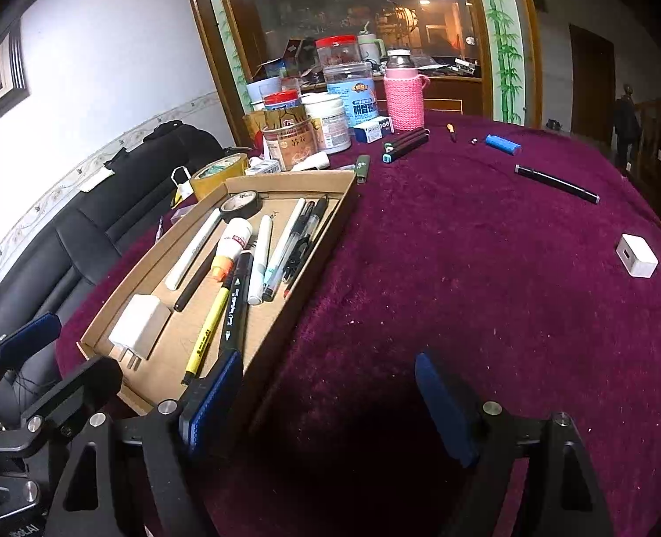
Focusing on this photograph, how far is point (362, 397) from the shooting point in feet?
0.481

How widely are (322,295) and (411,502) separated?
16.1 cm

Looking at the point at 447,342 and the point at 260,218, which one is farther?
the point at 260,218

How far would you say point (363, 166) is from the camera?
1.200 ft

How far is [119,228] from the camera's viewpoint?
89.2 cm

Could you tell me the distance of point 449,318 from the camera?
0.572ft

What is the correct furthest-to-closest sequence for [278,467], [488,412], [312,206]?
1. [312,206]
2. [278,467]
3. [488,412]

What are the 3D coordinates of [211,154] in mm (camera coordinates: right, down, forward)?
(-676, -659, 1335)

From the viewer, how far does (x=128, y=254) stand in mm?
349

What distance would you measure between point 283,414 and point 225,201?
1.029ft

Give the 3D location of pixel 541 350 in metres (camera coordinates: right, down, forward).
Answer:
(0.144, 0.054, 0.135)

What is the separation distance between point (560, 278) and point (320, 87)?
136.4 cm

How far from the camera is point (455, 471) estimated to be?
0.101 metres

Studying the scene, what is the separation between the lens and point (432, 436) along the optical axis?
4.71 inches

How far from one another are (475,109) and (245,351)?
1297 mm

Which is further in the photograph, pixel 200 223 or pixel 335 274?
pixel 200 223

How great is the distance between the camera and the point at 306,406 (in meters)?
0.148

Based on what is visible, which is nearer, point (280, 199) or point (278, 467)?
point (278, 467)

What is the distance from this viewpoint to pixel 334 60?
417 mm

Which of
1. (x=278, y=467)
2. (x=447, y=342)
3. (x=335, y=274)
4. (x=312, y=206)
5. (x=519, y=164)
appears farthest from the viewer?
(x=519, y=164)

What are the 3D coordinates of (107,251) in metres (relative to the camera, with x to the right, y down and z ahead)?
(-0.928, -0.082, 0.840)

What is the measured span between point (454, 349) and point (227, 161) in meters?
0.452

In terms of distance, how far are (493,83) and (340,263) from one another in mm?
1345
